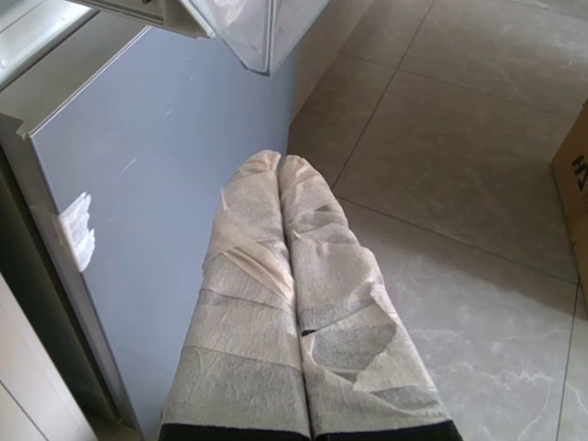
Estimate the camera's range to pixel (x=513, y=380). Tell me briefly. Roughly 1.21 metres.
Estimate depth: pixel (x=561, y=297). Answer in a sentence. Its depth is about 1.34 metres.
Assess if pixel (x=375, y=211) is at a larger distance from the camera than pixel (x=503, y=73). no
